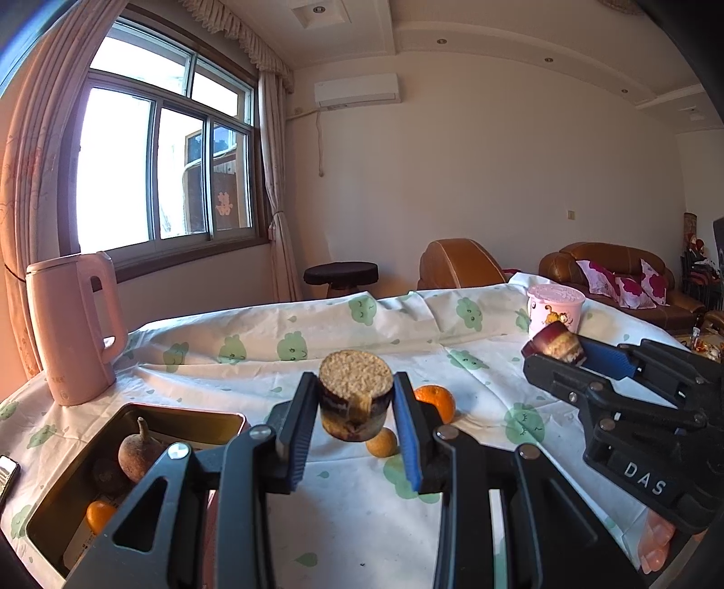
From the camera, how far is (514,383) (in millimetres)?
278

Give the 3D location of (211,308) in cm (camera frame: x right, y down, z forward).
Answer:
(-88.0, -1.2, 155.1)

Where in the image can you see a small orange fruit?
(99, 516)

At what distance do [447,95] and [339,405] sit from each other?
285.4 cm

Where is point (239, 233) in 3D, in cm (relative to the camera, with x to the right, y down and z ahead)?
(-88.8, -59.4, 196.3)

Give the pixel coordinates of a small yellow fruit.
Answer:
[380, 442]

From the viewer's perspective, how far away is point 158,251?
46.20 inches

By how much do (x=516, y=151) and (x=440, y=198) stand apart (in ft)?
3.127

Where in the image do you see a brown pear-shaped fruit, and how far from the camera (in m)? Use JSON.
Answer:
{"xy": [138, 455], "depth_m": 0.143}

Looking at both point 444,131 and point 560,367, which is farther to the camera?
point 444,131

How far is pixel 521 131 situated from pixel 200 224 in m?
2.865

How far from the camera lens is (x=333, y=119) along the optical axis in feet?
7.076

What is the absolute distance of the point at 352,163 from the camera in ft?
7.458

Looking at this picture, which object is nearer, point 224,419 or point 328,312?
point 224,419

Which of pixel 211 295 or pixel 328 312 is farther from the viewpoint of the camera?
pixel 211 295

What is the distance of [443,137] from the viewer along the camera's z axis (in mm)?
2051

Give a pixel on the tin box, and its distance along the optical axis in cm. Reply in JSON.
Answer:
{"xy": [181, 414], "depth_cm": 20.1}

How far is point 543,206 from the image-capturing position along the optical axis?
6.731 ft

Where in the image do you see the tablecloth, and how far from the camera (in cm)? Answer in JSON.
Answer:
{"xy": [316, 338], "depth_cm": 39.3}

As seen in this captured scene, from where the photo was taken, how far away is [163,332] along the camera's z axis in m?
0.374

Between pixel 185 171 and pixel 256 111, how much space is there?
3.354 feet

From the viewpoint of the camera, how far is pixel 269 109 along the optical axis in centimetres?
181.6
